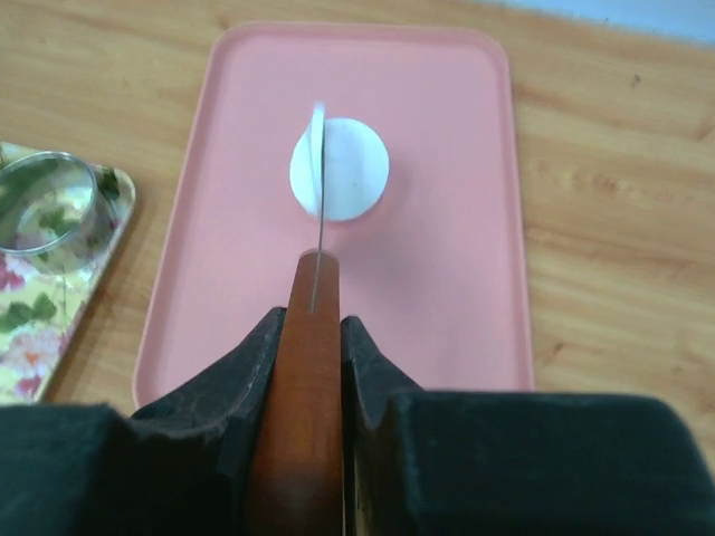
1. Where along the depth axis is the spot at column 659, row 304, counting from the camera?
roughly 11.7 inches
2. The spot at column 379, row 223 or the spot at column 560, row 449, which one's closer?
the spot at column 560, row 449
3. the camera and the spot at column 371, row 212 more than 6.8 inches apart? (yes/no)
yes
4. Depth-wise, the spot at column 108, row 169 or the spot at column 143, row 37: which comes first?
the spot at column 108, row 169
5. does the camera sit more than 20 inches from the spot at column 241, row 163
(yes/no)
no
